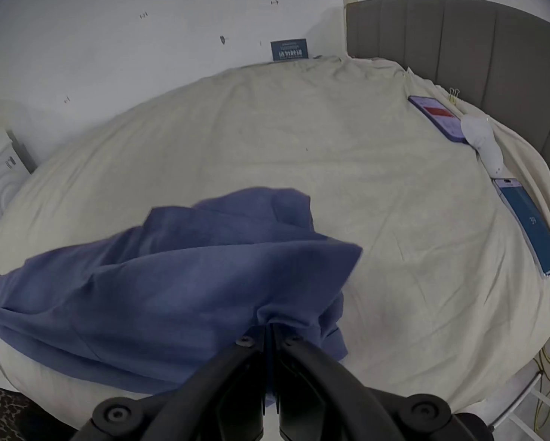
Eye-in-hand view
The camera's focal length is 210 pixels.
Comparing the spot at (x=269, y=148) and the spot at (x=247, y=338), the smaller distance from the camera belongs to the spot at (x=247, y=338).
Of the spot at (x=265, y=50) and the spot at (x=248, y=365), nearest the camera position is the spot at (x=248, y=365).
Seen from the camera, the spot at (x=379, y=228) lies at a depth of 17 centimetres.
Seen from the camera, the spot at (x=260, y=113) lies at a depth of 35 centimetres.
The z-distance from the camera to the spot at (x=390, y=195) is 19 centimetres.
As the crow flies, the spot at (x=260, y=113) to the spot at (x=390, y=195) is 27 centimetres.
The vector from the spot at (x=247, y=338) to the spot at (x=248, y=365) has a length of 2 centimetres.
